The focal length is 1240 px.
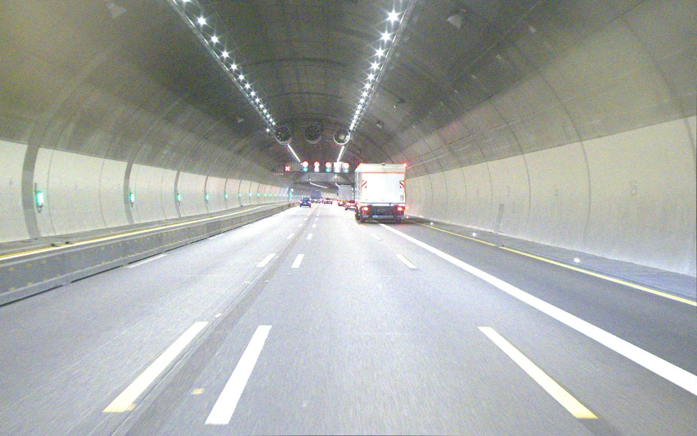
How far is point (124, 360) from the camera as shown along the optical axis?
1133cm

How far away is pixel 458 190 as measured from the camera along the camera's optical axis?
7341 cm

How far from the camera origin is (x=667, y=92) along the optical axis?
81.5 feet

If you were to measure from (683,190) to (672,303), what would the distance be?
26.4 feet

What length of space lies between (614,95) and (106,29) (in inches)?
618

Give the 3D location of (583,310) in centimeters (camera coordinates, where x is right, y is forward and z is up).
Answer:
(323, 1689, -130)

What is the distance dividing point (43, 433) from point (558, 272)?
58.7 ft

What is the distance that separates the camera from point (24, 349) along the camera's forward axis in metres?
12.2

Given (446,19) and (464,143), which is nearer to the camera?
(446,19)

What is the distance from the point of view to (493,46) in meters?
36.9

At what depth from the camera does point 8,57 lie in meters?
31.5

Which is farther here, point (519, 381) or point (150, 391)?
point (519, 381)

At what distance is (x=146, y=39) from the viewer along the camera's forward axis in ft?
136

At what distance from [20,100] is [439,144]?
41165 mm

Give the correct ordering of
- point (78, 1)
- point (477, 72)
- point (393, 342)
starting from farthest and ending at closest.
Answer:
point (477, 72) > point (78, 1) > point (393, 342)

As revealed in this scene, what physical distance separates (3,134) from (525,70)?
1506 cm

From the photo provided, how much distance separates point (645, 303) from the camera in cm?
1801

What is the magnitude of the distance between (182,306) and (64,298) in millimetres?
2150

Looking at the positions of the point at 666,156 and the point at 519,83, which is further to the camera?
the point at 519,83

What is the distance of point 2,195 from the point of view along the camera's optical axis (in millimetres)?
36042

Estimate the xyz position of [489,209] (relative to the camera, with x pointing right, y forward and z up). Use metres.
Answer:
(6.68, 58.15, 0.17)

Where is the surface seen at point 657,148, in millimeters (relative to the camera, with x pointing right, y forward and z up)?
(6769, 27072, 1405)

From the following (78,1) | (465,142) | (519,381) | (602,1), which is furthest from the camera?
(465,142)
